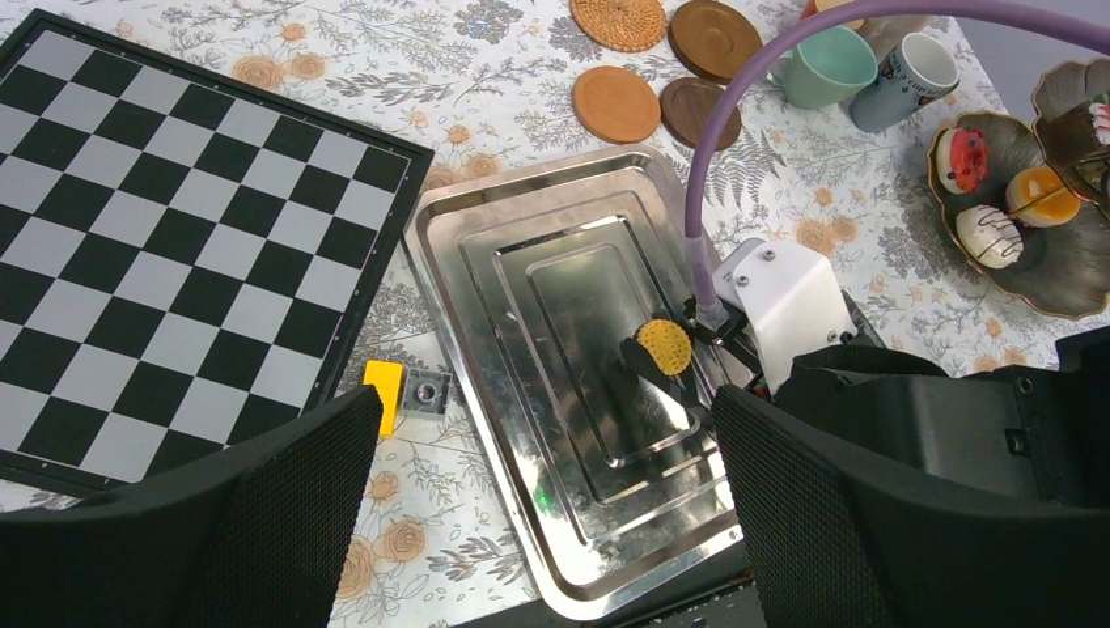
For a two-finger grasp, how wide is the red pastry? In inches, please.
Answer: 2.2 inches
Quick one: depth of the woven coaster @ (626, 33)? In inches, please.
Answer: 23.2 inches
